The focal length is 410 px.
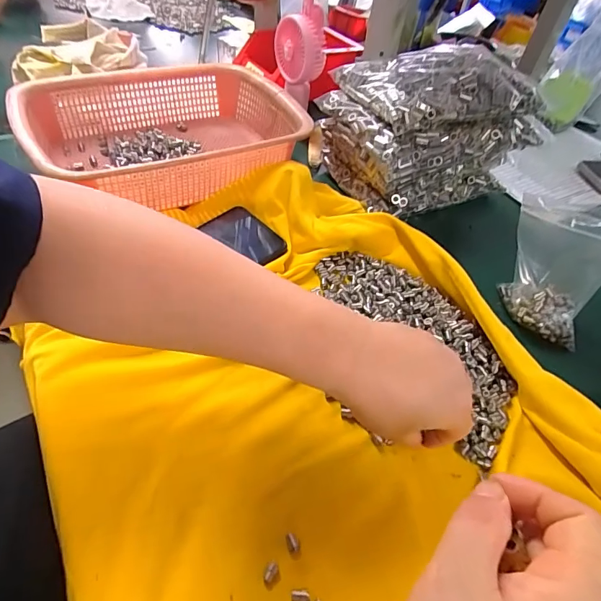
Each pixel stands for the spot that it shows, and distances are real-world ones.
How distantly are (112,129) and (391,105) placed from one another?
14.04 inches

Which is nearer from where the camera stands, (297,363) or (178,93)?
(297,363)

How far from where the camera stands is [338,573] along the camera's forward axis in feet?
0.818

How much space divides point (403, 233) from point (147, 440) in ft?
1.015

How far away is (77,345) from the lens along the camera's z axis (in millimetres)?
326

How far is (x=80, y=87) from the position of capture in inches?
19.42

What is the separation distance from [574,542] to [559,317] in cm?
28.6

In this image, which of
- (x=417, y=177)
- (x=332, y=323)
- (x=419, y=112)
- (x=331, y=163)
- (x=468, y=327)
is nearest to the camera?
(x=332, y=323)

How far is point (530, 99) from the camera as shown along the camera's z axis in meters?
0.463

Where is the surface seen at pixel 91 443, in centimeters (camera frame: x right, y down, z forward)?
(-14.1, 9.6, 27.9)

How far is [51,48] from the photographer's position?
62.0 centimetres

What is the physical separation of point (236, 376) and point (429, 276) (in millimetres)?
225

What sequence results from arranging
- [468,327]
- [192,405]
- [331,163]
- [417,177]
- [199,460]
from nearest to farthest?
[199,460] < [192,405] < [468,327] < [417,177] < [331,163]

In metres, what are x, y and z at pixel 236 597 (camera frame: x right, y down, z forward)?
(-0.036, 0.167, 0.233)

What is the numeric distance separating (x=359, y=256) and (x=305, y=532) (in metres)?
0.265

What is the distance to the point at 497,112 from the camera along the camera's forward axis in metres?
0.454

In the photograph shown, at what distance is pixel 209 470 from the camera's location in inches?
10.87

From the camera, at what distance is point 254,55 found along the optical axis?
0.686 metres

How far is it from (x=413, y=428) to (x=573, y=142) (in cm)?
67.7

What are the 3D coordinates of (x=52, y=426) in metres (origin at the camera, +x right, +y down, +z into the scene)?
(-0.171, 0.087, 0.285)

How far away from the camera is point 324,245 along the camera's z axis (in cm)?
42.4

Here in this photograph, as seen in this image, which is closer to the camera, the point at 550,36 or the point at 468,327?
the point at 468,327
